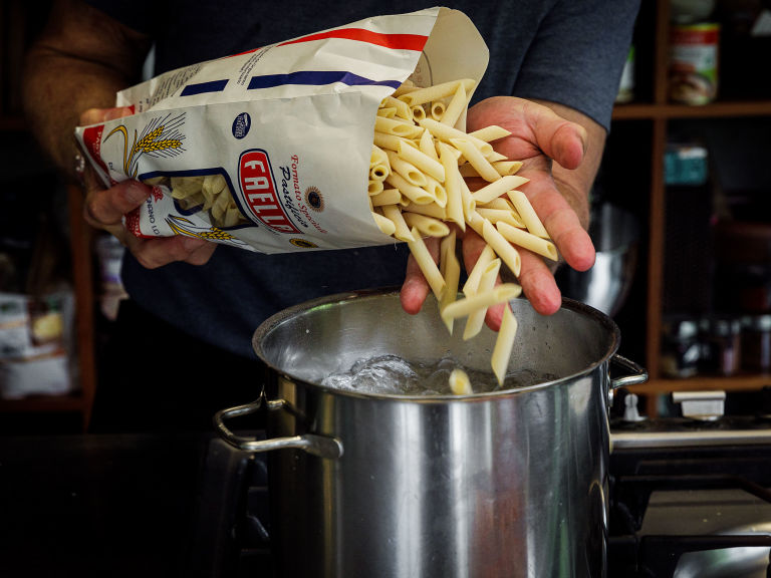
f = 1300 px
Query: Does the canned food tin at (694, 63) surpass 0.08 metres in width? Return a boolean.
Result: False
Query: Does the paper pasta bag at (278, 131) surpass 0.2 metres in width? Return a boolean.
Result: False
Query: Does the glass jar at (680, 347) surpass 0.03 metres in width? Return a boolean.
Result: True
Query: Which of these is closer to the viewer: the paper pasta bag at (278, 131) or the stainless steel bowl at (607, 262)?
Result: The paper pasta bag, by the look of it.
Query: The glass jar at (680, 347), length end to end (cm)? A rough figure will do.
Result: 8 centimetres.
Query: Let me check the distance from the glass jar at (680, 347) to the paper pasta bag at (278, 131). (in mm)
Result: roughly 1069 millimetres
